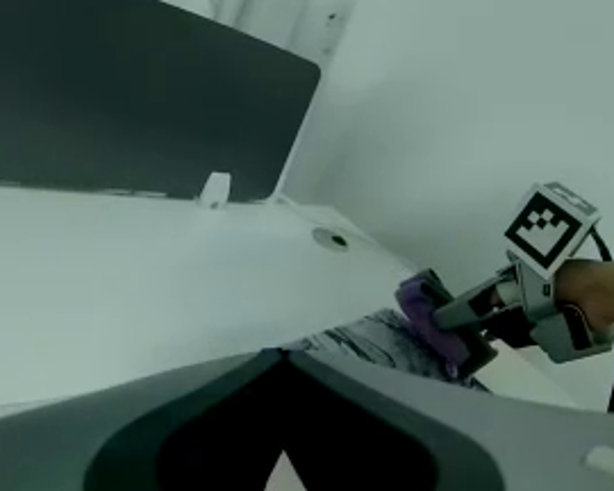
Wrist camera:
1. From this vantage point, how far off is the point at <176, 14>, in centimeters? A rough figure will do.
About 31 centimeters
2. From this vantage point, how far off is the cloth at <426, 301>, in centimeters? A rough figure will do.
About 39 centimeters
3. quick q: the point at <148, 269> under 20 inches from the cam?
Yep
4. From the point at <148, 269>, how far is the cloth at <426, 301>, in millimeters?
About 306 millimeters
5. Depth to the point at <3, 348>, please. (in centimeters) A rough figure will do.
About 19 centimeters
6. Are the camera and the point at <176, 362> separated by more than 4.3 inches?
Yep
